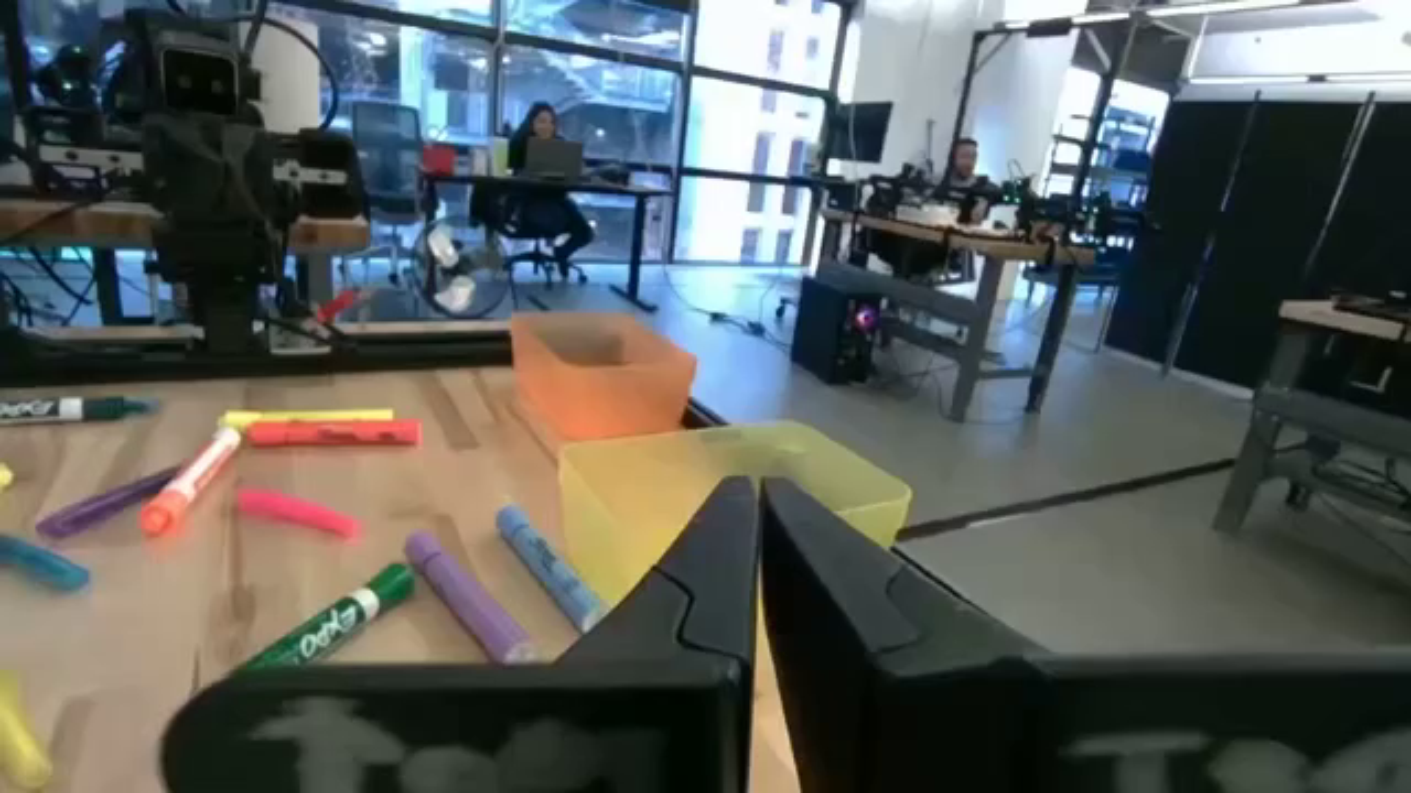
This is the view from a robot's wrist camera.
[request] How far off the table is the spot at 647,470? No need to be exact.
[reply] 4 centimeters.
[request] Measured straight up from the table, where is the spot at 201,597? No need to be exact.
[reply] 0 centimeters.
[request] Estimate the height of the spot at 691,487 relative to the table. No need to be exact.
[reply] 3 centimeters.
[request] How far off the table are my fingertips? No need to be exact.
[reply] 20 centimeters.
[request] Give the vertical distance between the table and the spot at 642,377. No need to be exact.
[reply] 6 centimeters.
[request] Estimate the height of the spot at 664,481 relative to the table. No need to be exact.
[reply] 4 centimeters.
